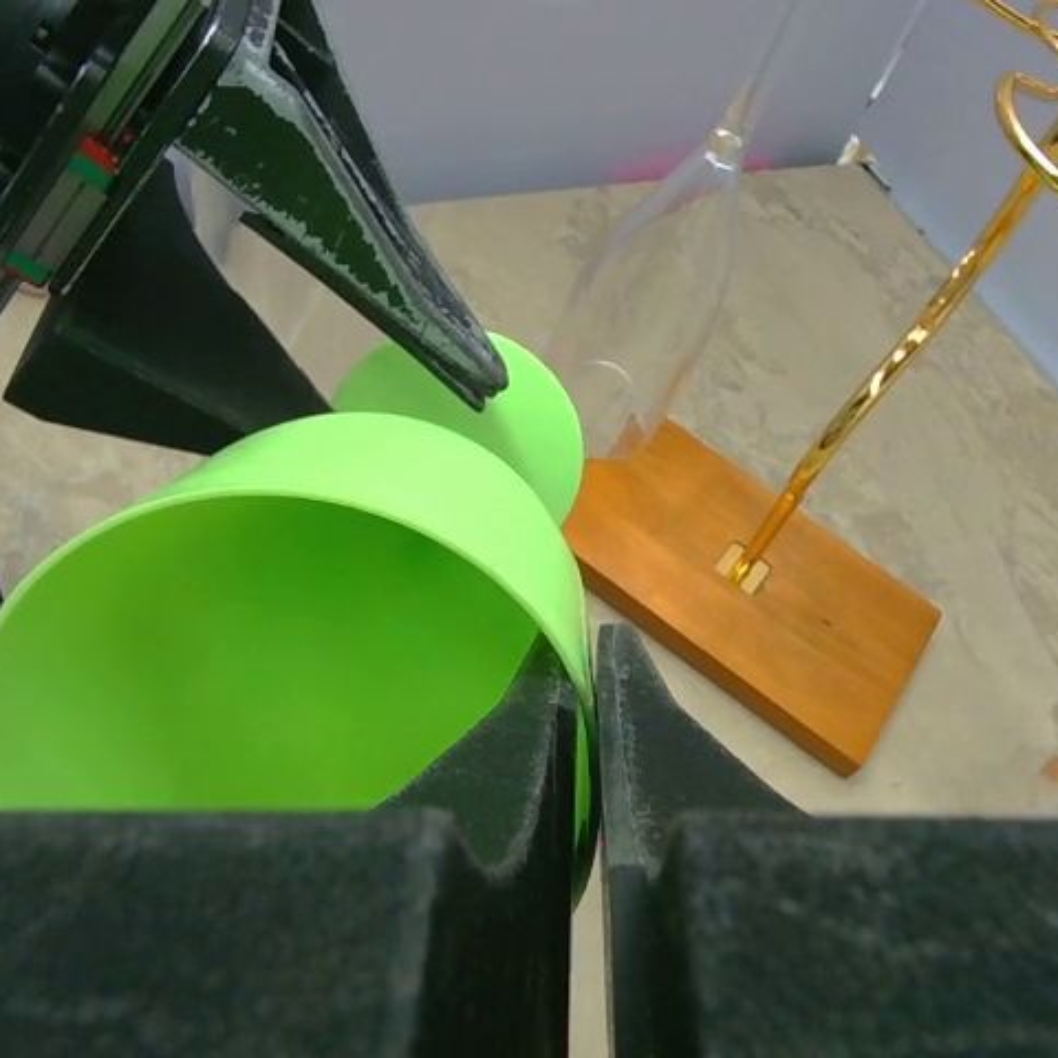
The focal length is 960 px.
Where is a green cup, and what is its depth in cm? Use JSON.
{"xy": [252, 651], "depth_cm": 16.0}
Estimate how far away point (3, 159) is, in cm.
17.1
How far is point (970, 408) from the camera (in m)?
0.686
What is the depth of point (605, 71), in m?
0.678
